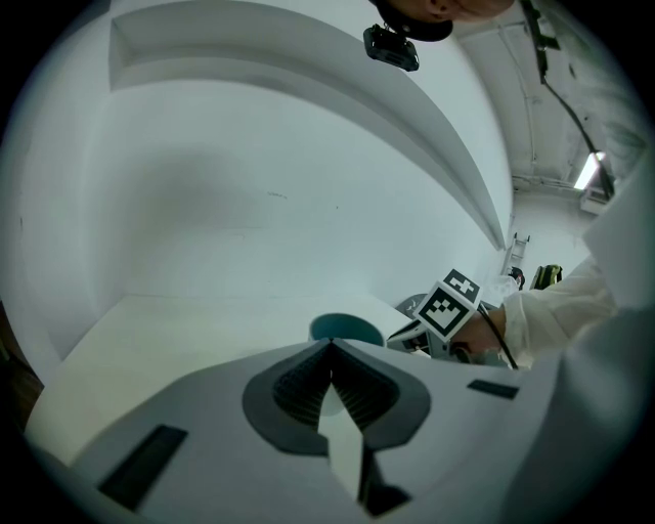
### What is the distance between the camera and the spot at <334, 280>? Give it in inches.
20.0 inches

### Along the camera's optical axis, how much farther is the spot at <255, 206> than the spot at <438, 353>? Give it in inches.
6.0 inches

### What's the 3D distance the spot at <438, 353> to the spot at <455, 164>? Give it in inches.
35.2 inches

